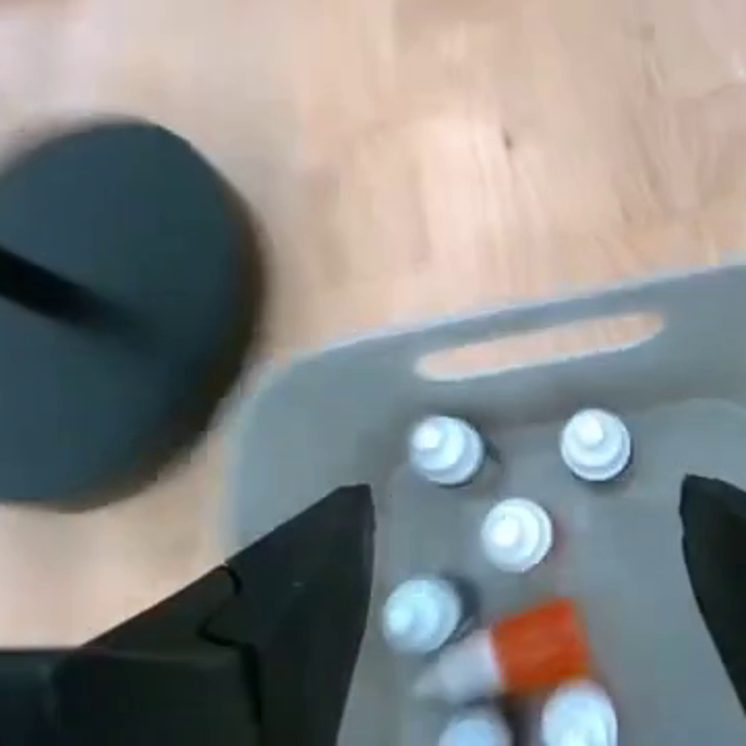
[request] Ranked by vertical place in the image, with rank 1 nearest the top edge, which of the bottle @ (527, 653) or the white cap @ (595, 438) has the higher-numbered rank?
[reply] the bottle
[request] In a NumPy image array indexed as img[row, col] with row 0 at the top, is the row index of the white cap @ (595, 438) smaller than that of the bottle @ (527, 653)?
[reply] yes
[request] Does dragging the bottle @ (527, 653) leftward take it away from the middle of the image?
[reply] no
